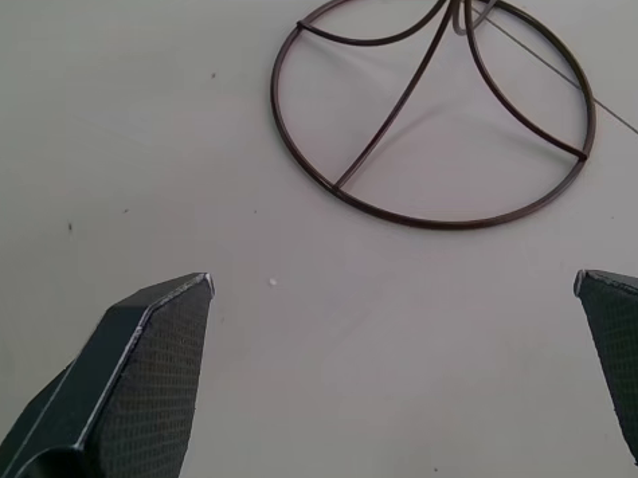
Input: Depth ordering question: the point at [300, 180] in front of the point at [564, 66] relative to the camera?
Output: yes
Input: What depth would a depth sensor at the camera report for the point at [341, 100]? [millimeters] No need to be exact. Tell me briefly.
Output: Maybe 274 mm.
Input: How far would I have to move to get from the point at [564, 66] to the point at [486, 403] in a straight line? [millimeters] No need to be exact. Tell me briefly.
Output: Roughly 197 mm in a straight line.
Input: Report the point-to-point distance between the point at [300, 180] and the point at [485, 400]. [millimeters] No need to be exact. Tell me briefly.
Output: About 125 mm.
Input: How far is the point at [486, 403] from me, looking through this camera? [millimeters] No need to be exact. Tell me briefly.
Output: 196 mm or so.
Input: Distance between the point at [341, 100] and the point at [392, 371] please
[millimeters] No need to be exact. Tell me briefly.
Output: approx 142 mm
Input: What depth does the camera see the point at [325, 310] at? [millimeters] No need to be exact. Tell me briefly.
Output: Around 216 mm.
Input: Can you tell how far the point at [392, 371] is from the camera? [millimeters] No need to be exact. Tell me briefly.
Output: 203 mm or so.
